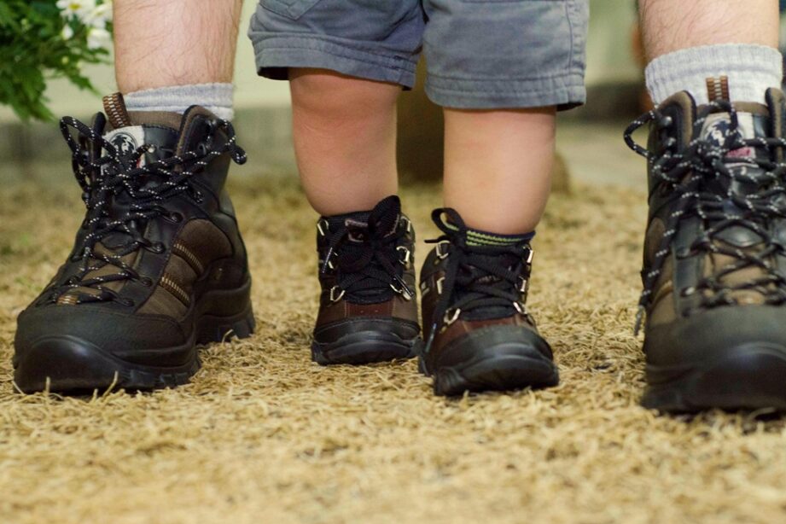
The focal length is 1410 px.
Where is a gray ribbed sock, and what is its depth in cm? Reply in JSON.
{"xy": [716, 66], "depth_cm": 84.9}
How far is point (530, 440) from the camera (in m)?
0.771
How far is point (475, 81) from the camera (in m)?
0.831
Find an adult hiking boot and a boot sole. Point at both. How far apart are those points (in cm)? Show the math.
Adult hiking boot: at (733, 260), depth: about 80.3 cm
Boot sole: at (111, 369), depth: about 85.5 cm
Gap in the image plane: about 37.3 cm
Depth gap = 85.5 - 80.3 = 5.2 cm
Distance = sqrt(gap in the image plane^2 + depth gap^2) = sqrt(37.3^2 + 5.2^2) = 37.7 cm
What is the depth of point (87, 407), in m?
0.843
